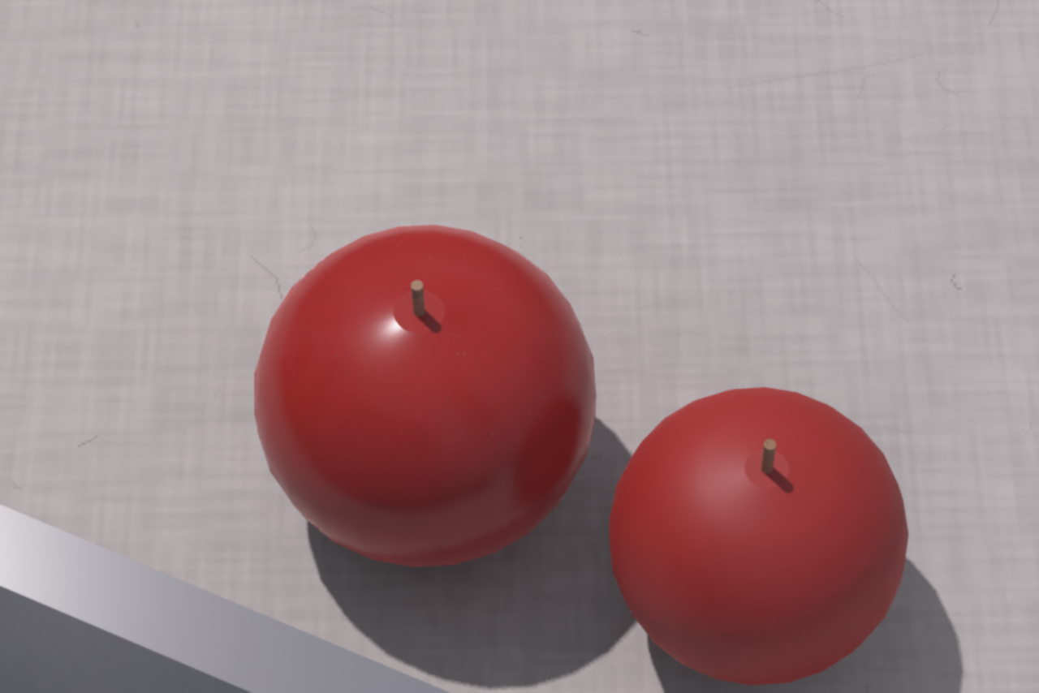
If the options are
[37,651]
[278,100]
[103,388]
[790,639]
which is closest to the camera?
[37,651]

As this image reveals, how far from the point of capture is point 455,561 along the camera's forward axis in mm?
603

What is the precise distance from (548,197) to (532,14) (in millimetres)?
57

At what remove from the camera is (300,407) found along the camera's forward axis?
584 millimetres

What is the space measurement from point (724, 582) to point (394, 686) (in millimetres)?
205

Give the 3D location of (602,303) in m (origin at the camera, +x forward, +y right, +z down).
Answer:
(0.665, 0.020, -0.010)

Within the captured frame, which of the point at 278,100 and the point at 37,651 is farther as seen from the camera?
the point at 278,100

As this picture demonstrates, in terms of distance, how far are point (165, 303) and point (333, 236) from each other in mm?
44

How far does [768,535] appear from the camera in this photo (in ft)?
1.863

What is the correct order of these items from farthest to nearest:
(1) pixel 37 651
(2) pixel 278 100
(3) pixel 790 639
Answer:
(2) pixel 278 100 > (3) pixel 790 639 > (1) pixel 37 651

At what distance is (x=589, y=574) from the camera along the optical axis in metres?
0.627

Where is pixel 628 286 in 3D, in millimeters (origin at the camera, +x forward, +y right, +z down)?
(668, 26, -15)

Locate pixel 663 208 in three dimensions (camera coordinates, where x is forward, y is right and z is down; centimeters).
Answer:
(68.0, 3.5, -3.4)

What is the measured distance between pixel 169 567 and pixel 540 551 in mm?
84

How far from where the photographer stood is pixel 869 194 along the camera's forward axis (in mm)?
681

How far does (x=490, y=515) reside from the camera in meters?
0.588

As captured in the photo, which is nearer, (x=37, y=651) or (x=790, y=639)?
(x=37, y=651)

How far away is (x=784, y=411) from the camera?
58.5cm

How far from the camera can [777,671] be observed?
22.96 inches

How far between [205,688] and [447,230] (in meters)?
0.239

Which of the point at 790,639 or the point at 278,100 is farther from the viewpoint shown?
the point at 278,100

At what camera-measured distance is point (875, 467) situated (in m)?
0.584

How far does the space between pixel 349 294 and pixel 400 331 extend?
0.015 metres
